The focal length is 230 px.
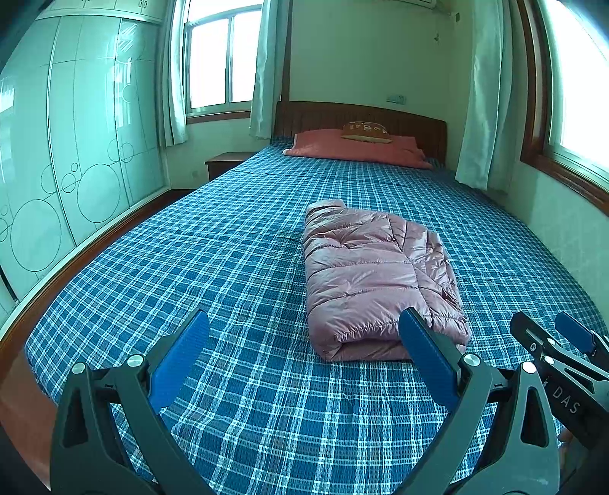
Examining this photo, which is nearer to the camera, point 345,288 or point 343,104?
point 345,288

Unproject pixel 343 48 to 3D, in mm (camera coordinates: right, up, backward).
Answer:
(331, 1660, -1423)

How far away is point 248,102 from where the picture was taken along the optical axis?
185.1 cm

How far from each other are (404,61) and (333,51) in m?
0.611

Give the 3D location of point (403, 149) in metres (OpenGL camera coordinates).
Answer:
(0.673, 0.662, -1.399)

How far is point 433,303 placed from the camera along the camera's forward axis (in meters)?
0.264

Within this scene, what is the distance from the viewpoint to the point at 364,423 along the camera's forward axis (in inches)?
7.89

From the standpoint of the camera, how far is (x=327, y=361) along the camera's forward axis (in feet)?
0.923

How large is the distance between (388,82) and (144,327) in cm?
216.7

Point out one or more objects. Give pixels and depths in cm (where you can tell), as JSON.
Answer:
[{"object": "wardrobe", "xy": [57, 171]}, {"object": "pink puffer jacket", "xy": [375, 274], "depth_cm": 30.0}, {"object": "nightstand", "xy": [225, 162], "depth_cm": 171.3}, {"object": "red pillow", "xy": [354, 150], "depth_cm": 140.1}, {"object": "wooden headboard", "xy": [362, 115], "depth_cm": 164.4}, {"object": "blue plaid bed", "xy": [228, 267], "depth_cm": 44.3}]

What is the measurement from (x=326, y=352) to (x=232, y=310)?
16.7 centimetres

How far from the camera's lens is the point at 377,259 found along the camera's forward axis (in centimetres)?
33.2

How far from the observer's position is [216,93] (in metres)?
1.862

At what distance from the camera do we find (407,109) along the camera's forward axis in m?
1.602

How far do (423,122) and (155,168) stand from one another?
262.5 centimetres

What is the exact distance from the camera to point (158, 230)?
1.800 feet

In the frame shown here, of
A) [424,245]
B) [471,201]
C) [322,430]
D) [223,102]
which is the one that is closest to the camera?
[322,430]

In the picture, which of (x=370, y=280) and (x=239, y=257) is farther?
(x=239, y=257)
